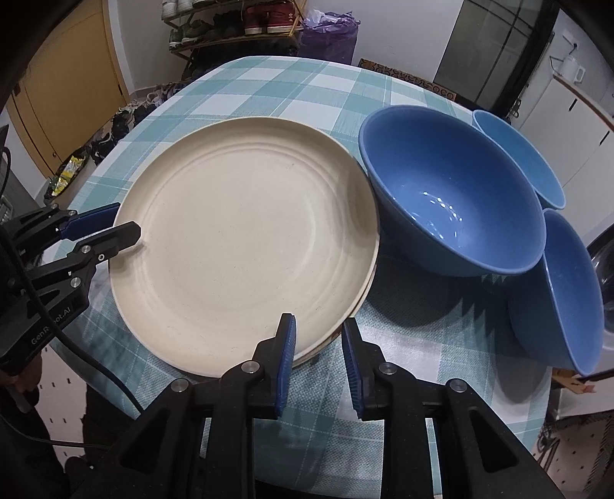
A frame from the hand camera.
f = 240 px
how much further back is point (465, 151) compared to point (296, 458)
Point (465, 151) is farther by 0.057m.
how much further back is the large blue bowl at (453, 192) compared to the cream plate at (246, 238)
The large blue bowl at (453, 192) is farther by 0.039m.
how much further back is point (304, 393) compared to point (462, 263)
Point (304, 393) is farther by 0.036m.
how much further back is point (344, 229) compared to point (357, 308)
Point (344, 229) is farther by 0.031m.
I want to know how far the cream plate at (246, 238) is from point (296, 458).
0.166m
What's the distance from my viewpoint to point (447, 393)?
I'd estimate 0.061m.
I want to know how far point (357, 308) is from the large blue bowl at (453, 192).
Looks like 0.173m.
